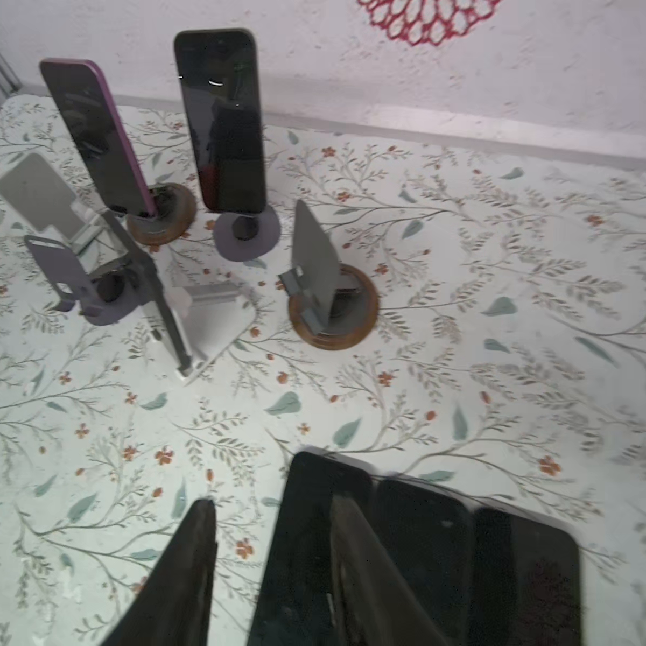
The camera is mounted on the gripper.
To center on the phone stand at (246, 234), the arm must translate left.
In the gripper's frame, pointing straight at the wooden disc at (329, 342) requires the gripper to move down.
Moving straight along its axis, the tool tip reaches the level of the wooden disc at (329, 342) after 24.3 centimetres.
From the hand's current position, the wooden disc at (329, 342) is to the right.
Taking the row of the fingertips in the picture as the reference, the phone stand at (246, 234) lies above it.
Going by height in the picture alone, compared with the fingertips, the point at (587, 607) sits lower.
